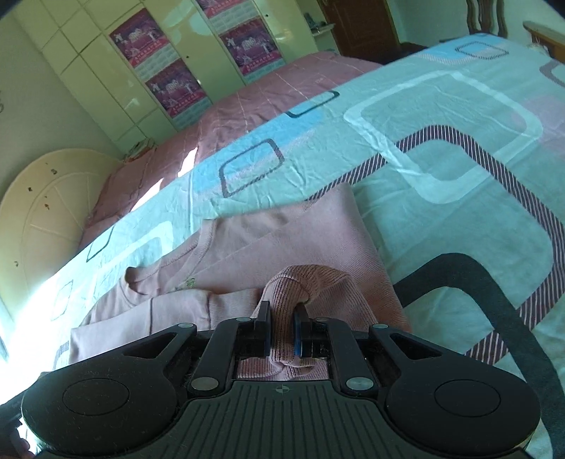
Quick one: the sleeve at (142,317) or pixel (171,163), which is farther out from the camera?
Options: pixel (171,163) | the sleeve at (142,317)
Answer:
pixel (171,163)
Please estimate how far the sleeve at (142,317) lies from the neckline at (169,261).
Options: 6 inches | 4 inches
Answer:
4 inches
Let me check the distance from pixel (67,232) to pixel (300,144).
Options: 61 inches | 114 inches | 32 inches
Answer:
61 inches
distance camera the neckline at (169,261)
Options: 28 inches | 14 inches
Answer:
14 inches
